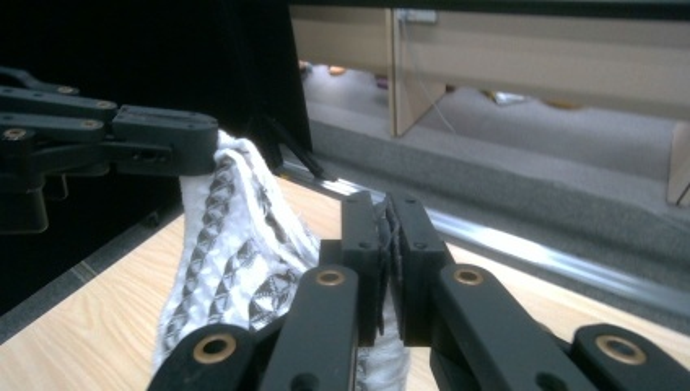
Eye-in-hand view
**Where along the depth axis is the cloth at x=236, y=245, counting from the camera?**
164 mm or so.

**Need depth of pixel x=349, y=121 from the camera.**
Maybe 1999 mm.

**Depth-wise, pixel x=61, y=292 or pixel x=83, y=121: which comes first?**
pixel x=83, y=121

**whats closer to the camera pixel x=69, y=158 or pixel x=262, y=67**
I'd say pixel x=69, y=158.

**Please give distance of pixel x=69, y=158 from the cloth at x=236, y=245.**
Roughly 72 mm.

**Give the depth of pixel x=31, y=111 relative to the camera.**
141 mm, roughly.

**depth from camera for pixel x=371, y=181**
About 1588 mm from the camera.

